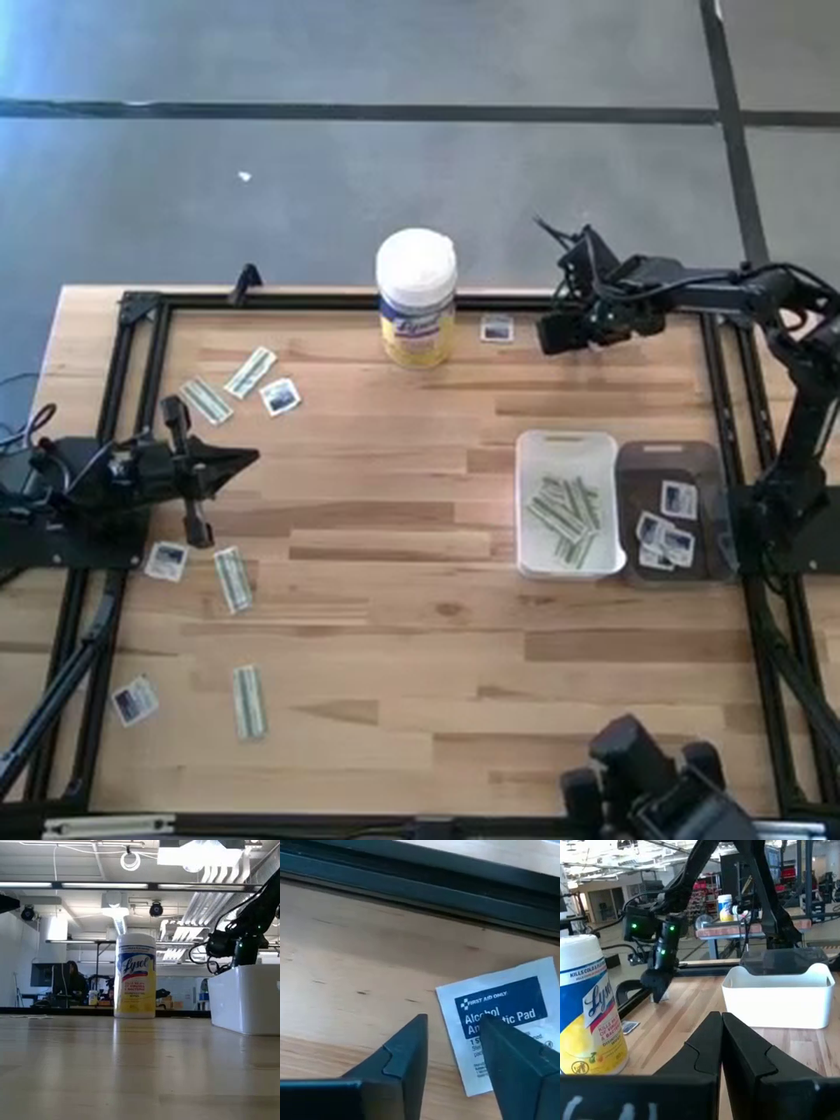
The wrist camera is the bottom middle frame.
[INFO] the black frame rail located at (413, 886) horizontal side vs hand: Left
